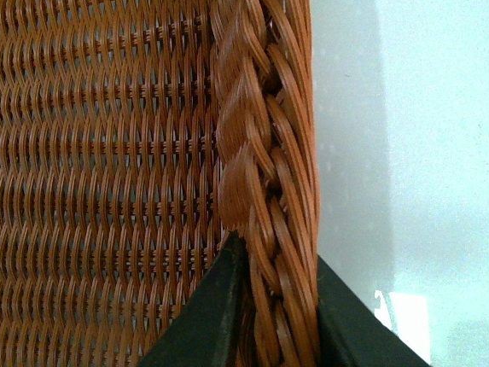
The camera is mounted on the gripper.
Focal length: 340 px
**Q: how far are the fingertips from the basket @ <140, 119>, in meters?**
0.08 m away.

